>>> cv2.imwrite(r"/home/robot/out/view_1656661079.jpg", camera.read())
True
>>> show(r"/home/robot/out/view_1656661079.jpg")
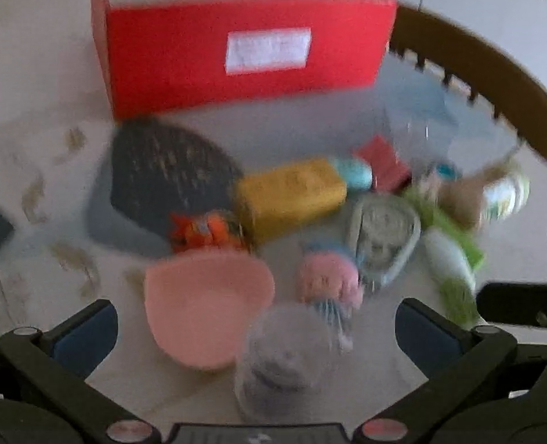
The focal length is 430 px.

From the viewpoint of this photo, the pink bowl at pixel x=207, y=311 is 23.2 centimetres away.
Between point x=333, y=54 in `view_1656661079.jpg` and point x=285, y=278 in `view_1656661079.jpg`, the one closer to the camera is point x=285, y=278 in `view_1656661079.jpg`.
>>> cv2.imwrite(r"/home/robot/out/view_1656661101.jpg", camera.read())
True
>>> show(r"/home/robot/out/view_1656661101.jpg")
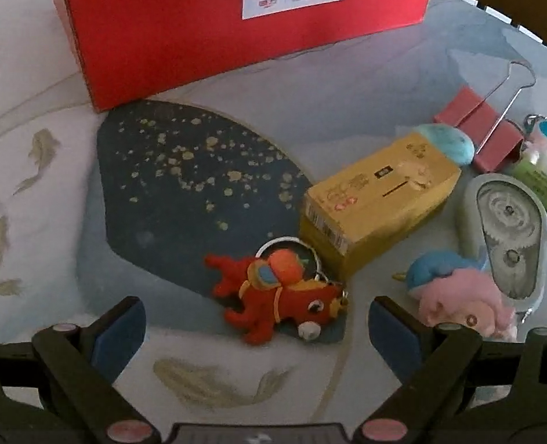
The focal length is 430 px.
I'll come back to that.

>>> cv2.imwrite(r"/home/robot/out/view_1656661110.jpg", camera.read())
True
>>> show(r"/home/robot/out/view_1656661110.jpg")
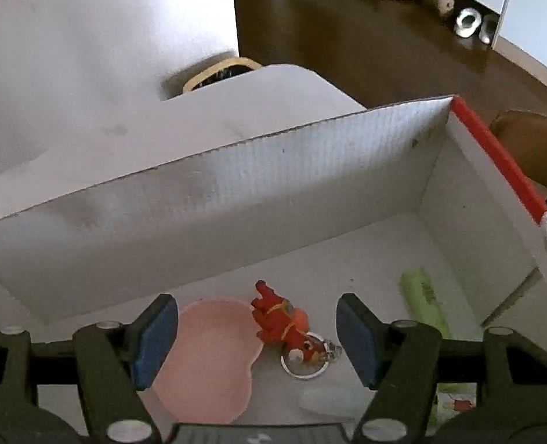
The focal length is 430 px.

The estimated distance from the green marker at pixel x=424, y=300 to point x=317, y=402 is 9.3 centimetres.
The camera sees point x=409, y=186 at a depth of 27.3 centimetres.
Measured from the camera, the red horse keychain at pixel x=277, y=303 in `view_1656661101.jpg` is 16.3 centimetres away.
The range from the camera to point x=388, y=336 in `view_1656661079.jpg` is 24.7 centimetres.
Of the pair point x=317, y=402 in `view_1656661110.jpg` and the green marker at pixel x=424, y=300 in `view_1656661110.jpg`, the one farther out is the green marker at pixel x=424, y=300 in `view_1656661110.jpg`.
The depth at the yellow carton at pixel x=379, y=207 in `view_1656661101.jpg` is 16.9 centimetres.
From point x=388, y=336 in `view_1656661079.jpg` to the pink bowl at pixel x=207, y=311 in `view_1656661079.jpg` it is 10.8 centimetres.
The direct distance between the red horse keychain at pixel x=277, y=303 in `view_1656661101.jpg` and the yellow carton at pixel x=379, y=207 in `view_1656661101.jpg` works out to 5.5 centimetres.
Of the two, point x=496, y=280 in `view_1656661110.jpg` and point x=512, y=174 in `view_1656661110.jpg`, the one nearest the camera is point x=512, y=174 in `view_1656661110.jpg`.
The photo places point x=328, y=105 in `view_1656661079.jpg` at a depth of 41.3 centimetres.
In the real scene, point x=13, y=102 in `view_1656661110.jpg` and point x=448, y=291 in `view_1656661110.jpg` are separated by 102.0 centimetres, point to point.
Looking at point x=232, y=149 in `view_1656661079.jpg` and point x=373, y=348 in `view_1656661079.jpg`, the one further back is point x=232, y=149 in `view_1656661079.jpg`.
